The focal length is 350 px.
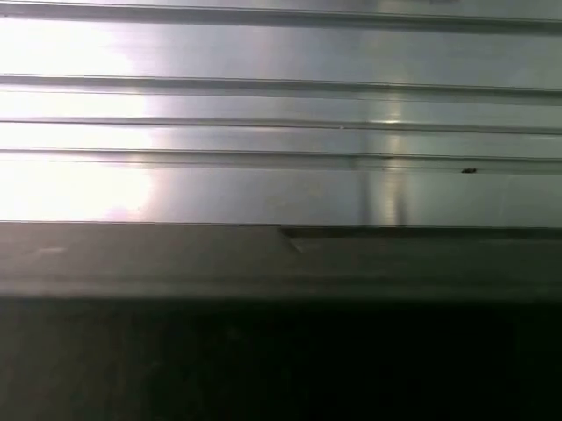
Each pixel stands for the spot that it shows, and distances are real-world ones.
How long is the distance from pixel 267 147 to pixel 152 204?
0.258 ft

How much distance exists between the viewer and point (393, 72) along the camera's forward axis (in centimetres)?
19.3

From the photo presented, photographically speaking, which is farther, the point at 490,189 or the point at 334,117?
the point at 490,189

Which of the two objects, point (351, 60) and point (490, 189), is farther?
point (490, 189)

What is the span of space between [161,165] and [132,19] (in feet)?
0.263

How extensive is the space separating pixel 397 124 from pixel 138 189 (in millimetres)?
159

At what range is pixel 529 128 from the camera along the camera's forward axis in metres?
0.208

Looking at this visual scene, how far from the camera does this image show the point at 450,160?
0.717ft

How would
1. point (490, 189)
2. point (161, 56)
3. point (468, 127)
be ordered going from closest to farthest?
point (161, 56) < point (468, 127) < point (490, 189)

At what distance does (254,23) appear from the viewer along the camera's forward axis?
0.190 m

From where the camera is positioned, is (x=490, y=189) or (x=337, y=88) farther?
(x=490, y=189)

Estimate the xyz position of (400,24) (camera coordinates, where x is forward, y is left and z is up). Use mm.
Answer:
(193, -68, 106)

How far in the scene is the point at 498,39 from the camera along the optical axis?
0.643 ft

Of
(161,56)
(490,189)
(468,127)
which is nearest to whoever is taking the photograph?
(161,56)

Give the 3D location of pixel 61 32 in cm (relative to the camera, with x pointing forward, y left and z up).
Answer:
(18.7, 11.8, 9.9)

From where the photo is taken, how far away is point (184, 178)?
0.213 m

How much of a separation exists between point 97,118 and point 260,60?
96 millimetres

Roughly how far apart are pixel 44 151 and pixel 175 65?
9.2cm

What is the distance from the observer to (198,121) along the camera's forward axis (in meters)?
0.198

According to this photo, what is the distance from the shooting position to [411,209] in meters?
0.258

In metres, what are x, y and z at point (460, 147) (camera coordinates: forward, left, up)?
(0.213, -0.112, 0.041)

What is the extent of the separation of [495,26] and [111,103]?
22.2 centimetres

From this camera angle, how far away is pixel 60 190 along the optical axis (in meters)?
0.209
